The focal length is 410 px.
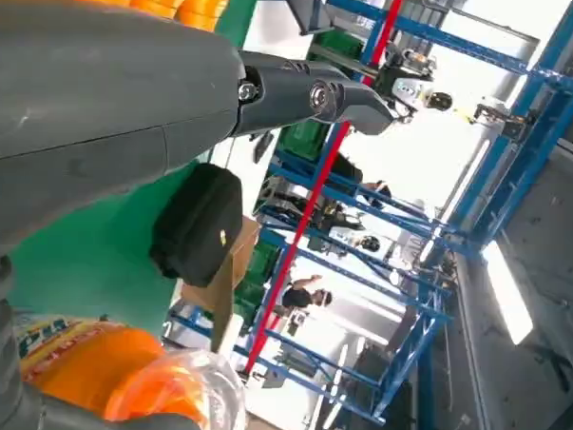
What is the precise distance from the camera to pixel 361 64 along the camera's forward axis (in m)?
2.391

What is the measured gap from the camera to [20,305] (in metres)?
0.515

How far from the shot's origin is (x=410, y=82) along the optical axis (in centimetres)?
401.7

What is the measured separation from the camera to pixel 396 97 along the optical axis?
409.0 centimetres
